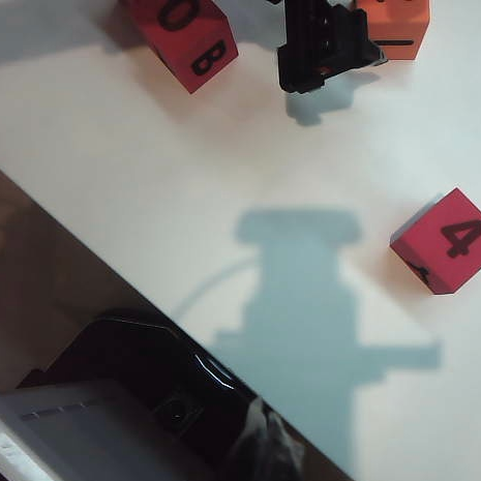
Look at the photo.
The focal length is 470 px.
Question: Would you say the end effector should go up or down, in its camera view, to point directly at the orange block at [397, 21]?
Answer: For the jaws to point directly at the orange block at [397, 21], the camera frame direction is up.

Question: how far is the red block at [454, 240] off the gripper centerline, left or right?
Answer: Seen from the wrist camera, the red block at [454, 240] is offset from the fingertips by 0.099 meters to the right.

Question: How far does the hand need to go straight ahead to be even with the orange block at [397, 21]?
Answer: Measured along the approach axis, the fingertips are short of the orange block at [397, 21] by 0.298 meters.

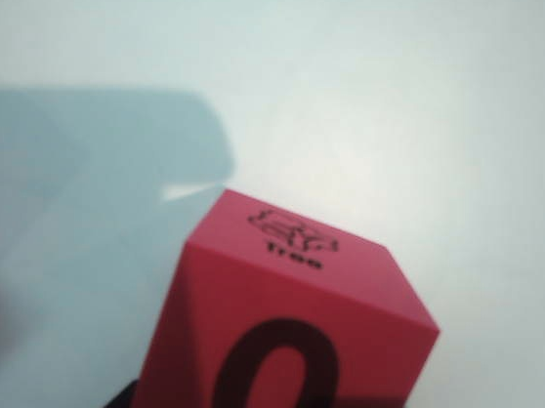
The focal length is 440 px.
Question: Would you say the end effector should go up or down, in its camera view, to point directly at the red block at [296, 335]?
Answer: For the jaws to point directly at the red block at [296, 335], the camera frame direction is up.

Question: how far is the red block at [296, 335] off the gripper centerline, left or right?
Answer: Seen from the wrist camera, the red block at [296, 335] is offset from the fingertips by 0.008 meters to the right.

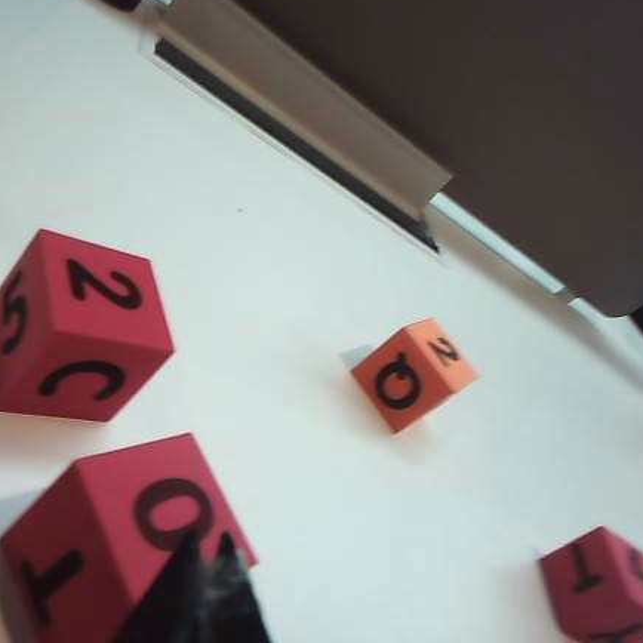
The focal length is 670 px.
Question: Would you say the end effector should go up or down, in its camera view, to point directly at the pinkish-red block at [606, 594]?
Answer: For the jaws to point directly at the pinkish-red block at [606, 594], the camera frame direction is down.

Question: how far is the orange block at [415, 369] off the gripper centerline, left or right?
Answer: Seen from the wrist camera, the orange block at [415, 369] is offset from the fingertips by 0.097 meters to the right.

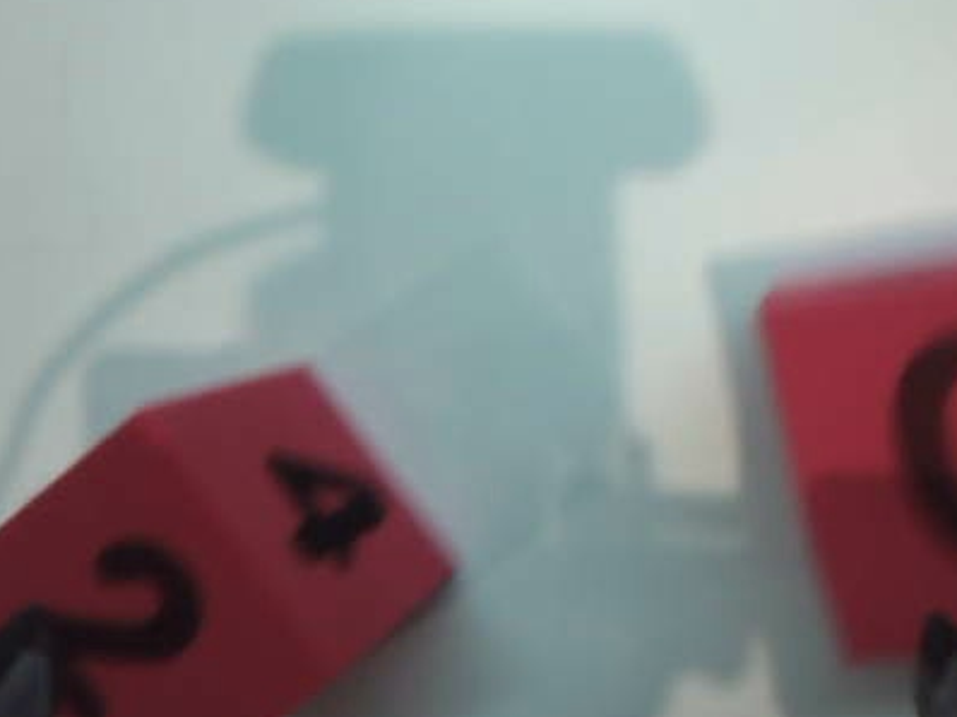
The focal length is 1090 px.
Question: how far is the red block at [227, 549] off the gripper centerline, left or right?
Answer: Seen from the wrist camera, the red block at [227, 549] is offset from the fingertips by 0.045 meters to the left.

